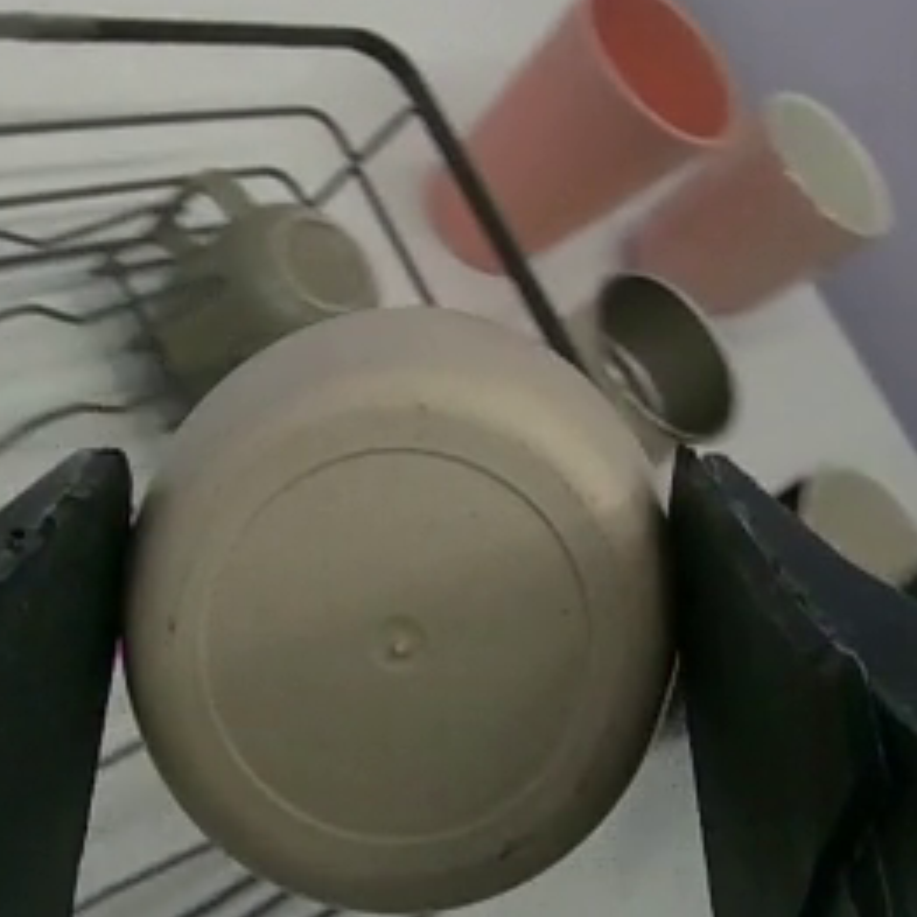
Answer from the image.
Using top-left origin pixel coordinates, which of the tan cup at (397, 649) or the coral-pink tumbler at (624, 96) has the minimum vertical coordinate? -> the coral-pink tumbler
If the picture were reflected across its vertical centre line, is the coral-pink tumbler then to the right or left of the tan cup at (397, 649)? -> left
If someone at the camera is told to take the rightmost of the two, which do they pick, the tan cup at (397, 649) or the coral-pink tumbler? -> the coral-pink tumbler
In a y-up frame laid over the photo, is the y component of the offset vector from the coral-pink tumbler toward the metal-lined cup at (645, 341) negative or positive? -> negative
